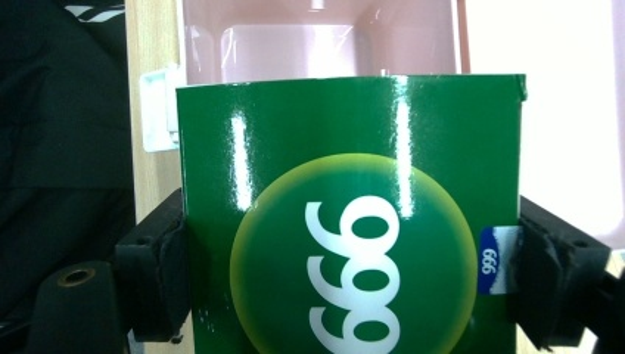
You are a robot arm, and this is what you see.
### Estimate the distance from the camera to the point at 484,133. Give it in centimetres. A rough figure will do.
7 cm

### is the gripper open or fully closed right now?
open, around a box

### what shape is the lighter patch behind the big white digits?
a circle

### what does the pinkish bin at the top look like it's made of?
it looks like it's made of see-through plastic.

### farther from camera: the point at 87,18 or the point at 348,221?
The point at 87,18

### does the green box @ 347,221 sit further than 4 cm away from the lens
Yes

